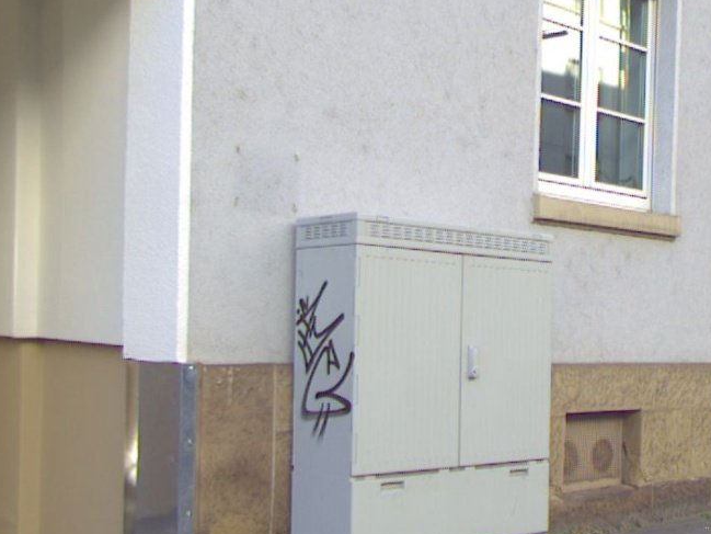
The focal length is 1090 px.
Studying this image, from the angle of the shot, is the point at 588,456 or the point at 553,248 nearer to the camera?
the point at 553,248

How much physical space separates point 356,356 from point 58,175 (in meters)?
2.21

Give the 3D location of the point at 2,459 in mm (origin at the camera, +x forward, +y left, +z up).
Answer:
(6646, 2098, -1120)

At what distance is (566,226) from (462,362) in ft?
5.66

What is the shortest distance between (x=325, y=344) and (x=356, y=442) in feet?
1.91

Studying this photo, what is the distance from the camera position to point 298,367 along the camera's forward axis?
549 cm

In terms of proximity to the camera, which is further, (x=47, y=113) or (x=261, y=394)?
(x=47, y=113)

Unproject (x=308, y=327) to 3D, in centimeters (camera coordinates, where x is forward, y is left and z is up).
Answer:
(541, 22, -29)

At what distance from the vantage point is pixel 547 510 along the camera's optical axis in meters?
6.71

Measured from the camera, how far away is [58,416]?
6.37 m

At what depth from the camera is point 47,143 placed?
21.0ft

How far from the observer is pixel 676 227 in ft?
24.7

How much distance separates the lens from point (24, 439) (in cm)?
646

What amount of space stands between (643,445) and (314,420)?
2988 millimetres

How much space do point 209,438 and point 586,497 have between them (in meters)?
2.86

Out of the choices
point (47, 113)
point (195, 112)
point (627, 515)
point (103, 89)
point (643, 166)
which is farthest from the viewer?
point (643, 166)

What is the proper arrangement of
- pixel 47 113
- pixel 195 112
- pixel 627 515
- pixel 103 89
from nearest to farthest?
pixel 195 112 → pixel 103 89 → pixel 47 113 → pixel 627 515

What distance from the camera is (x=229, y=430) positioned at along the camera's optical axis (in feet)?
17.3

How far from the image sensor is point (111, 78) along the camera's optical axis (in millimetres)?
5787

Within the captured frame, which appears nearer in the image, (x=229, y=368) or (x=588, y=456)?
(x=229, y=368)

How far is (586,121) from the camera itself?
7.32 metres

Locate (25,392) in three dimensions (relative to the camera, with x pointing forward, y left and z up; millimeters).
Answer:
(6472, 1904, -708)

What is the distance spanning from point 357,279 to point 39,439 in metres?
2.48
